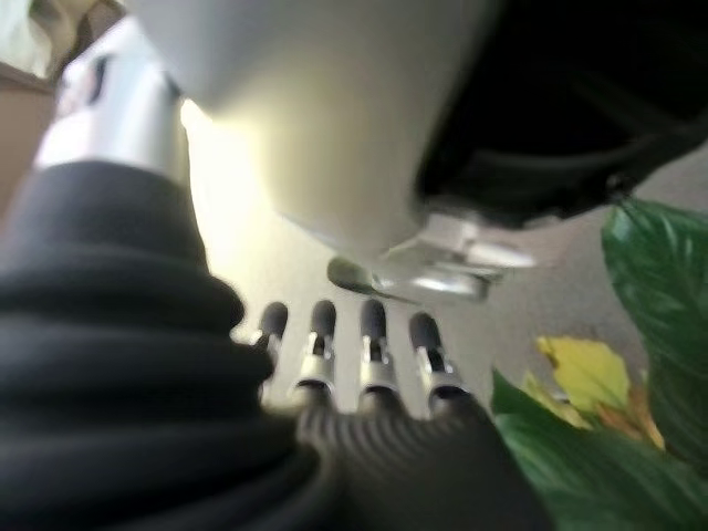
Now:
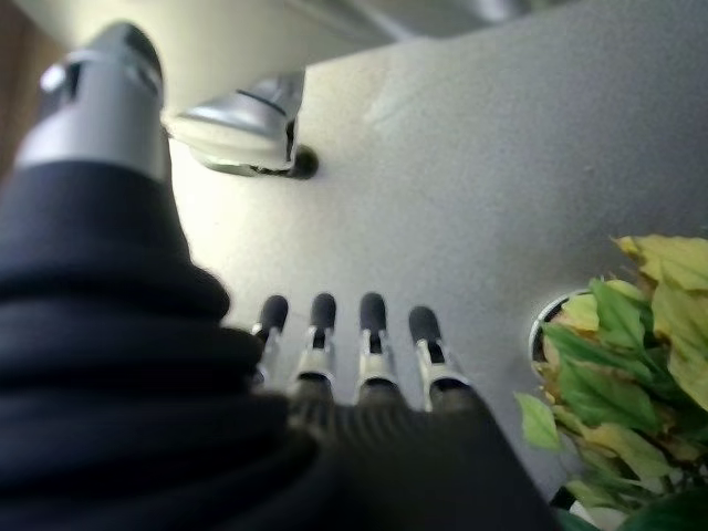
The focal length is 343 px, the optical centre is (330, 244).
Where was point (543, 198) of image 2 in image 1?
[503, 294]
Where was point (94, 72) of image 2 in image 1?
on the gripper
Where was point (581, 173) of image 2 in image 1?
[542, 269]
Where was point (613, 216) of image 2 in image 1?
[589, 315]
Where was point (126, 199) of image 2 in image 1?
on the gripper
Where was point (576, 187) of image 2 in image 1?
[539, 284]
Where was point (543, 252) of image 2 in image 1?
[510, 351]
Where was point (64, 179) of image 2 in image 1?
on the gripper
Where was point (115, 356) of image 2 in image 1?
on the gripper
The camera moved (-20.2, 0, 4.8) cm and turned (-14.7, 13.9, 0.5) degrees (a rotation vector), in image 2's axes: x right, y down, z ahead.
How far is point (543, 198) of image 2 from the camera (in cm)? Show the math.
Match in image 1: (503, 294)
Lens distortion: small
Corrected for the turn = (503, 294) rotated by (14.7, -13.9, -0.5) degrees = (408, 204)
Shift in x = 408 - 543 = -135 px
Pixels from centre = 408 - 330 = 78 px
Depth = (focal length * move right - pixels from centre * move ahead) / shift = (343 * (-20.2) - 78 * 4.8) / (-135) = (-6928.6 - 374.4) / (-135) = -7303 / (-135) = 54.1 cm
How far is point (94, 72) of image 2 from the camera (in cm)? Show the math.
Match in image 1: it moves with the camera, so can't triangulate
Depth by eye ≈ 7.1 cm
